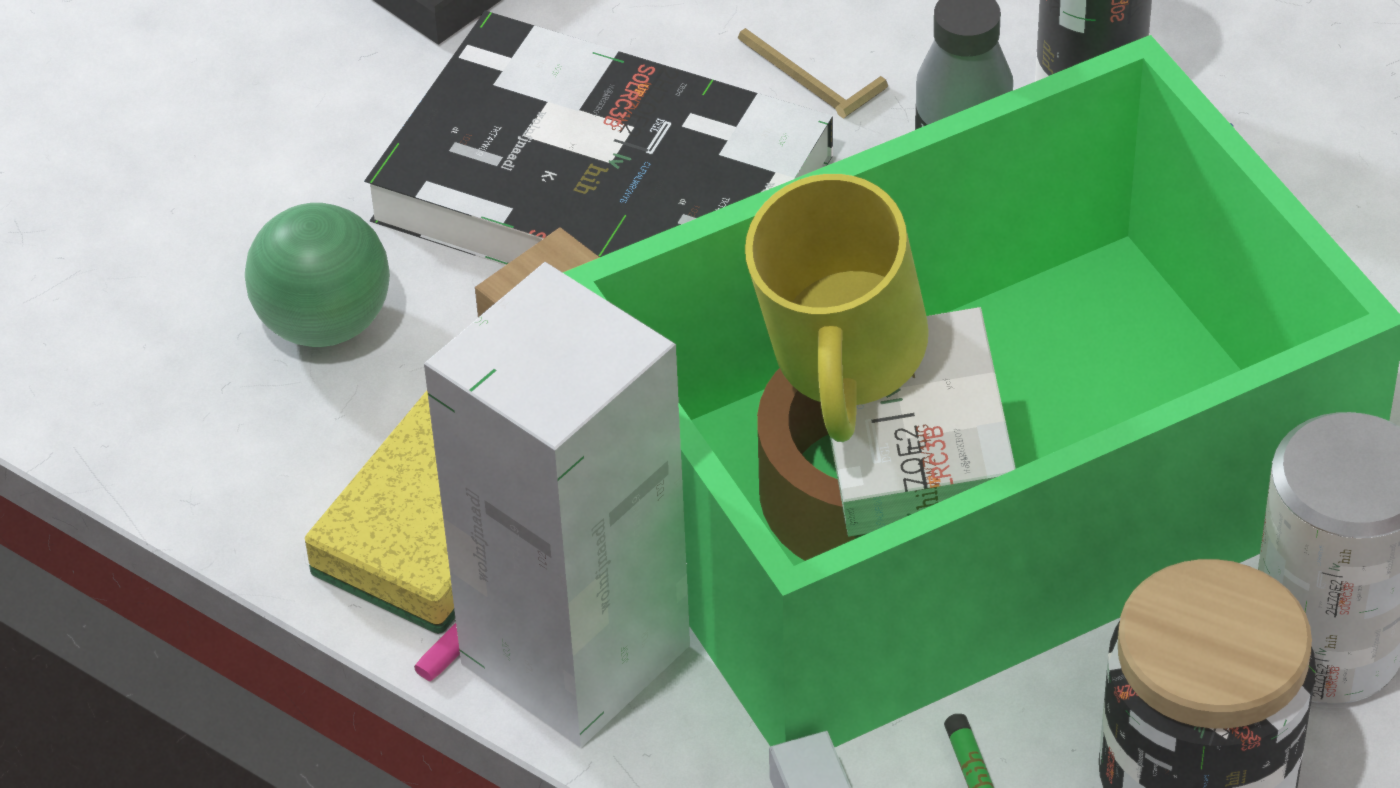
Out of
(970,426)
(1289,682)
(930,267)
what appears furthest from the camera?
(930,267)

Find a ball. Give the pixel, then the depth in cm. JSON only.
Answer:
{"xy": [317, 274], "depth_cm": 171.0}

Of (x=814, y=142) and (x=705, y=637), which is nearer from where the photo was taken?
(x=705, y=637)

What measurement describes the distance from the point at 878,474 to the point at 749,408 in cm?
14.0

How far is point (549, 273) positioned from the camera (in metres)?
1.515

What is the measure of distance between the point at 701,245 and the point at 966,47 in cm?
15.7

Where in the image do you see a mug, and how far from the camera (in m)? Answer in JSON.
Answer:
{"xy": [831, 265], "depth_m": 1.639}

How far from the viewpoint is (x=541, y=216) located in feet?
5.810

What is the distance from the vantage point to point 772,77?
1.868 metres

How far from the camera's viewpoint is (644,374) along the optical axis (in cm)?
148.2

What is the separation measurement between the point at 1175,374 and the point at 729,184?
0.229 meters

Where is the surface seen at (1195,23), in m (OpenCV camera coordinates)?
(0.248, -0.185, 1.885)

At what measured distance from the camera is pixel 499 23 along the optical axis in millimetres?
1858

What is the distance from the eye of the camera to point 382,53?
6.190 ft

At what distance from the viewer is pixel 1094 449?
1550 millimetres

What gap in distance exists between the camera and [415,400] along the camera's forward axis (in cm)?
173.6

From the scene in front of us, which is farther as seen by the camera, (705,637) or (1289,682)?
(705,637)

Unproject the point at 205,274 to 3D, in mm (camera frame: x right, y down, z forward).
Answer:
(-235, -57, 1791)

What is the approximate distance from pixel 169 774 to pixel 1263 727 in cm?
60.1
